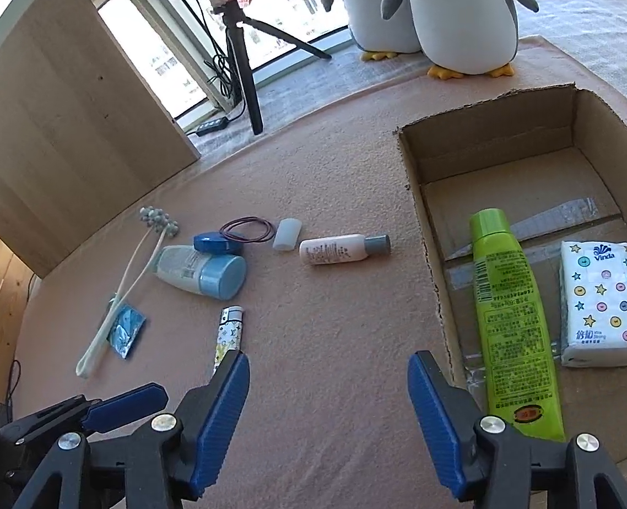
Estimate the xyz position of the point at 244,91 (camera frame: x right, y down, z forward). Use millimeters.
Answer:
(-97, -228, 429)

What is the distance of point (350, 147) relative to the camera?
34.8cm

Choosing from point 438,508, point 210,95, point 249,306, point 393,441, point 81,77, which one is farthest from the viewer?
point 210,95

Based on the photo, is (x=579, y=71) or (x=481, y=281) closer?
(x=481, y=281)

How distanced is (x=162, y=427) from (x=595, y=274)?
218 mm

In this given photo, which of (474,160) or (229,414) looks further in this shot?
(474,160)

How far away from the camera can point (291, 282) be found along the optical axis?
288 millimetres

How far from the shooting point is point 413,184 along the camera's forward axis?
215mm

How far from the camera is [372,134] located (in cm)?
34.5

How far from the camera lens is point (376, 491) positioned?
172mm

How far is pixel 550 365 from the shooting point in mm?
150

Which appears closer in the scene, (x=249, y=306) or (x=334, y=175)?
(x=249, y=306)

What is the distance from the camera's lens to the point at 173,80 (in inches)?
21.06

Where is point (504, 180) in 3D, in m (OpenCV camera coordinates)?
(0.153, -0.062, 0.239)

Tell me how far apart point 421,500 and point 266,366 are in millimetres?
153

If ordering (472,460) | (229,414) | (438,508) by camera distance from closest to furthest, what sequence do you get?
(472,460) < (229,414) < (438,508)

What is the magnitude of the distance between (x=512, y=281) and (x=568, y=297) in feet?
0.125

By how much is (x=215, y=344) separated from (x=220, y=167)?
26.0cm

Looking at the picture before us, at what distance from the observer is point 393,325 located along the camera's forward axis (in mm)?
228

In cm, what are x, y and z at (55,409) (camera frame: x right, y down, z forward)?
(-17.8, 10.2, 16.4)

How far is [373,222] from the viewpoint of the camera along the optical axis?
0.283 meters

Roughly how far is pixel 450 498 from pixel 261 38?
65.1 centimetres

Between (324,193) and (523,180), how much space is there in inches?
7.23
